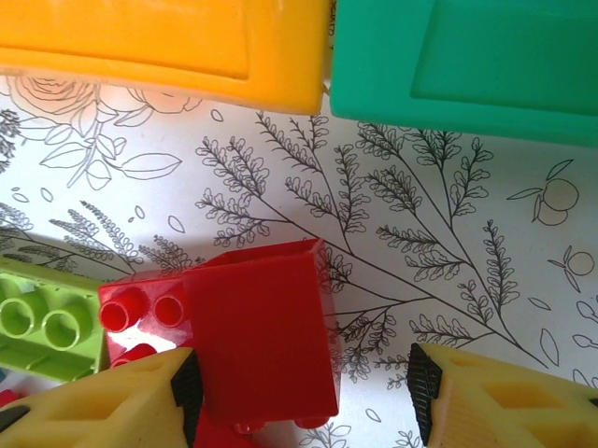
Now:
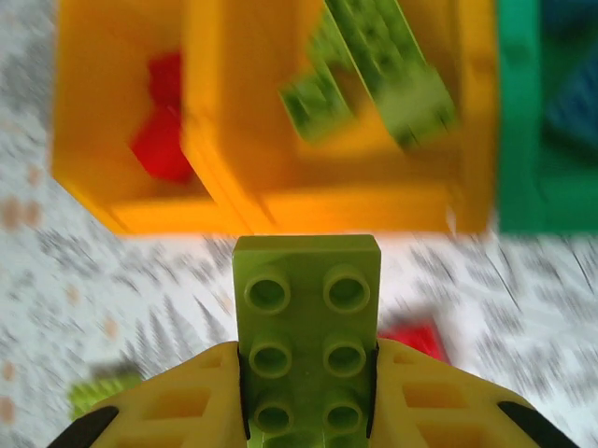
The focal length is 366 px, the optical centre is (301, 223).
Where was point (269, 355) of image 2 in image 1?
moved
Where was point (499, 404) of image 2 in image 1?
on the gripper
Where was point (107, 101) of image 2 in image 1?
out of view
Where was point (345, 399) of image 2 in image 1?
moved
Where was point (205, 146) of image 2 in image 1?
out of view
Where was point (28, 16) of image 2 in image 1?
out of view
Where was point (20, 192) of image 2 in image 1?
out of view
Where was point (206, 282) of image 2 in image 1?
out of view
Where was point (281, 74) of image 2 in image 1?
out of view
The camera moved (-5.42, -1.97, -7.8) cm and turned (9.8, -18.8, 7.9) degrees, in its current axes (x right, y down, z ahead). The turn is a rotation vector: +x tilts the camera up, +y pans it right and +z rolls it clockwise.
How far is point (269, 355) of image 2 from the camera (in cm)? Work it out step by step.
In image 1: it moved, so can't triangulate
Estimated depth ≈ 8.3 cm
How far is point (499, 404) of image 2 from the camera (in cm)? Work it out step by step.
In image 1: it moves with the camera, so can't triangulate
Estimated depth ≈ 6.1 cm
